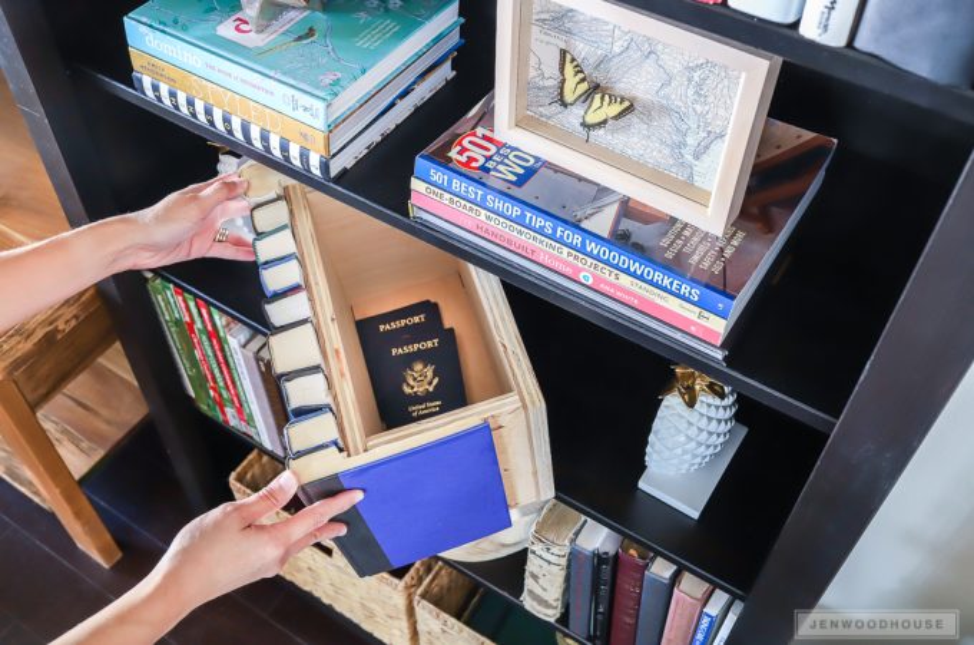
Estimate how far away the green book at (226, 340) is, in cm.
144.9
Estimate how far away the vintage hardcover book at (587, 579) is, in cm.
126.7
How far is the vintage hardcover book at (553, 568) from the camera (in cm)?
127.5
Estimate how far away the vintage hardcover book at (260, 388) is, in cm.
145.4
